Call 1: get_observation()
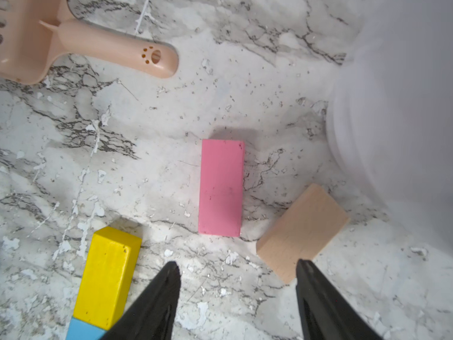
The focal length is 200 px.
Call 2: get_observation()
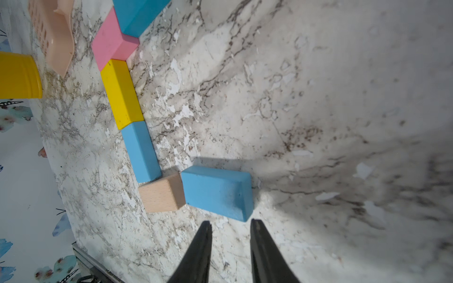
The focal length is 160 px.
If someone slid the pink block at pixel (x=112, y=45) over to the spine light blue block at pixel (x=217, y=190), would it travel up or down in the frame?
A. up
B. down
B
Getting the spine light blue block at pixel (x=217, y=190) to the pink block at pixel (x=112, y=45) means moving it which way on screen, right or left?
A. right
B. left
B
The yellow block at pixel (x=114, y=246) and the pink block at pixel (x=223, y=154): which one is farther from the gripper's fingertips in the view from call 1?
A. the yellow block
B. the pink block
A
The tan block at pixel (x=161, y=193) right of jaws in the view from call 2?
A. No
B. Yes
A
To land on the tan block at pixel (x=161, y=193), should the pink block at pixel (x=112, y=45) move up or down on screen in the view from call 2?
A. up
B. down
B
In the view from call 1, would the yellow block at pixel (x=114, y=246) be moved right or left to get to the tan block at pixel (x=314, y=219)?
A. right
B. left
A
